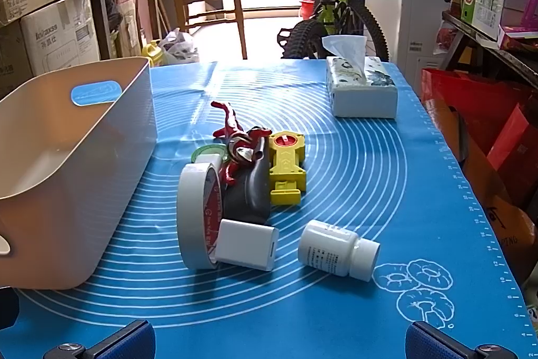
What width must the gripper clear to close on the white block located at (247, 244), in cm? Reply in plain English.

The real-world width of the white block located at (247, 244) is close to 4.7 cm.

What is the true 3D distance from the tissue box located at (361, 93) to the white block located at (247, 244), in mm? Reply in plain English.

A string stretched from the tissue box located at (361, 93) to the white block located at (247, 244) would measure 303 mm.

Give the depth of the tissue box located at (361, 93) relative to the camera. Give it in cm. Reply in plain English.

The camera sees the tissue box located at (361, 93) at a depth of 49.7 cm.

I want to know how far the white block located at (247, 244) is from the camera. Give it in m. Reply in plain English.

Along the camera's viewing axis, the white block located at (247, 244) is 0.309 m out.

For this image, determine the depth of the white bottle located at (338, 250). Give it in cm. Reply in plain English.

From where the picture was taken, the white bottle located at (338, 250) is about 29.8 cm away.

